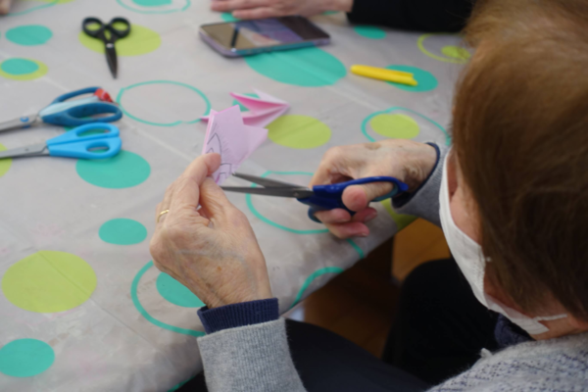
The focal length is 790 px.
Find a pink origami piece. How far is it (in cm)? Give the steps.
Position in the image: (260, 109)
Opposite edges: (201, 118), (289, 108)
Apparent size = √((289 - 201)² + (118 - 108)²) = 89 px
Actual size ≈ 9.1 cm
Distance from the camera = focal length × actual size / apparent size = 790 × 9.1 / 89 = 80.8 cm
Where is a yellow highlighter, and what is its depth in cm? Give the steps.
Position in the image: (385, 74)
Opposite edges: (351, 68), (417, 82)
Apparent size = √((417 - 351)² + (82 - 68)²) = 67 px
Actual size ≈ 7.8 cm
Distance from the camera = focal length × actual size / apparent size = 790 × 7.8 / 67 = 92.0 cm
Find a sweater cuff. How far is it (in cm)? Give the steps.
Position in the image: (238, 315)
Opposite edges: (201, 320), (278, 308)
Apparent size = √((278 - 201)² + (320 - 308)²) = 78 px
Actual size ≈ 6.0 cm
Distance from the camera = focal length × actual size / apparent size = 790 × 6.0 / 78 = 60.8 cm
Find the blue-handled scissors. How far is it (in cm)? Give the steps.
Position in the image: (316, 193)
Opposite edges: (221, 187), (404, 191)
Apparent size = √((404 - 221)² + (191 - 187)²) = 183 px
Actual size ≈ 16.2 cm
Distance from the camera = focal length × actual size / apparent size = 790 × 16.2 / 183 = 69.9 cm
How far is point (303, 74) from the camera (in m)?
0.881
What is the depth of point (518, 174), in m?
0.508
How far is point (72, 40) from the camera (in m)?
0.868
